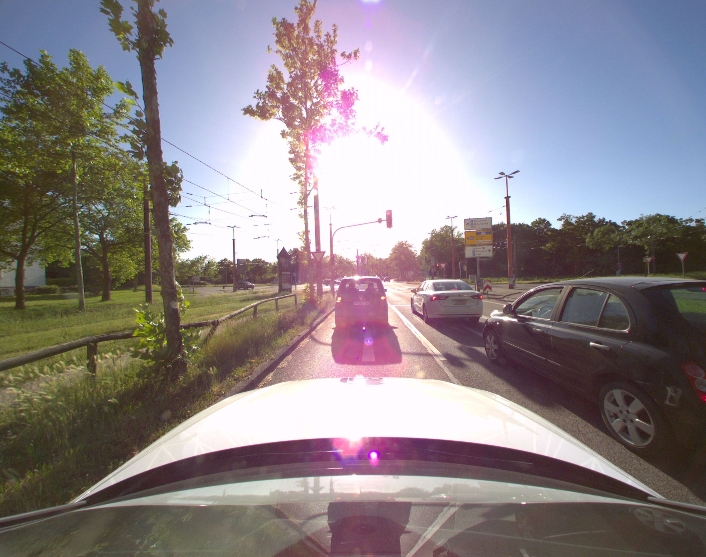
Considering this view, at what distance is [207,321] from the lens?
5.31 m

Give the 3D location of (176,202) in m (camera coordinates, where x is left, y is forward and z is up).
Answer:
(2.64, 3.84, 1.07)

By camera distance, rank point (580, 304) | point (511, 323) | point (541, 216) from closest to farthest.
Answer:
1. point (580, 304)
2. point (511, 323)
3. point (541, 216)

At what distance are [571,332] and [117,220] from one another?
3293cm

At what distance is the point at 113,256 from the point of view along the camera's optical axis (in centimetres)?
2841

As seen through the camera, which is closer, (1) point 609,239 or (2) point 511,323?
(2) point 511,323

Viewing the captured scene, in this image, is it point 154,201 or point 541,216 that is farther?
point 541,216

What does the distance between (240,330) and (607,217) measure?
3070 inches

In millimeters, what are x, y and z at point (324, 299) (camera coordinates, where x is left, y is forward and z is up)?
(1765, 13861, -1151)

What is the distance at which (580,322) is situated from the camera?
3.16 meters

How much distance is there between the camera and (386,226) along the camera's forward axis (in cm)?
1699

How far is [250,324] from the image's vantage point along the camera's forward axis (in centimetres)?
631

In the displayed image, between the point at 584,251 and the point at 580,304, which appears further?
the point at 584,251

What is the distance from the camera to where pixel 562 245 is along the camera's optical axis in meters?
61.5

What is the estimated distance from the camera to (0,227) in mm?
21435

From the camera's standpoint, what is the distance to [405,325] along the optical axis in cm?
834

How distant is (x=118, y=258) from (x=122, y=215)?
8183 millimetres

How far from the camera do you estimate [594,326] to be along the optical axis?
2758 mm

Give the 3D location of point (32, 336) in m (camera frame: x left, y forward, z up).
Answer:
(8.79, 7.13, -1.58)

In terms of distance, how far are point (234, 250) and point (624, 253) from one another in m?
80.5

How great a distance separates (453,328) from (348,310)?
318 cm

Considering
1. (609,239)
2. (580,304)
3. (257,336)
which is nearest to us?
(580,304)

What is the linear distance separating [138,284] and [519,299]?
69613 millimetres
